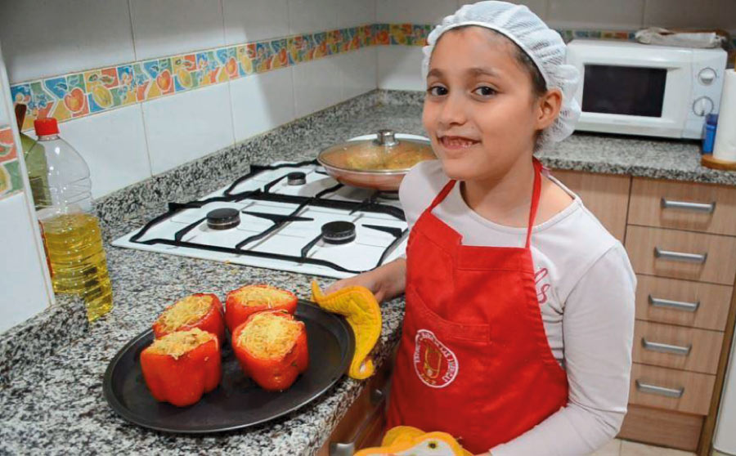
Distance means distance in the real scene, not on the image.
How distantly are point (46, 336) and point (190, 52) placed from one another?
2.88 feet

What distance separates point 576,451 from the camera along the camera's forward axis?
0.85 m

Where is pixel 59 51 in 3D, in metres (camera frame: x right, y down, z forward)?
(-0.57, -0.33, 1.15)

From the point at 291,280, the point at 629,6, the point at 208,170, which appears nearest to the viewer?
the point at 291,280

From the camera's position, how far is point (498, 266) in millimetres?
836

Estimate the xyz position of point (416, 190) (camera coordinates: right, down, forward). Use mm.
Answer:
(79, -62, 1019)

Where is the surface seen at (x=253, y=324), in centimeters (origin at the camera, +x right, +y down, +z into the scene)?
(-14, 12, 76)

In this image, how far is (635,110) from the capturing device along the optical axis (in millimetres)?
1902

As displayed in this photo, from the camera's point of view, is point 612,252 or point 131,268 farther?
point 131,268

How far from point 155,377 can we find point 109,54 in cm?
82

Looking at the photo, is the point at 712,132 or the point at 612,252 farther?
the point at 712,132

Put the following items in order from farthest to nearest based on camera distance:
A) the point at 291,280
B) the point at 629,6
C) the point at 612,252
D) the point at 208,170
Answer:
the point at 629,6 > the point at 208,170 > the point at 291,280 > the point at 612,252

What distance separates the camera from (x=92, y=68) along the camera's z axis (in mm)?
1223

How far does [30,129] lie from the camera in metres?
1.11

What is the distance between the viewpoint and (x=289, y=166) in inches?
66.1

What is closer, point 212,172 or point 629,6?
point 212,172

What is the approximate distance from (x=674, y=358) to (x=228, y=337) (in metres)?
1.49

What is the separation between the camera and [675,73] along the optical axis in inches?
71.2

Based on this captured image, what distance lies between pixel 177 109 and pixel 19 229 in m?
0.73

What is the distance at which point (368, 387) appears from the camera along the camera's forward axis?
98 cm

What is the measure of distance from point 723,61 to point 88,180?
5.50 ft

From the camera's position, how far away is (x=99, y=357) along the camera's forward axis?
2.70 ft

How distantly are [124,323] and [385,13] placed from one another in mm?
1914
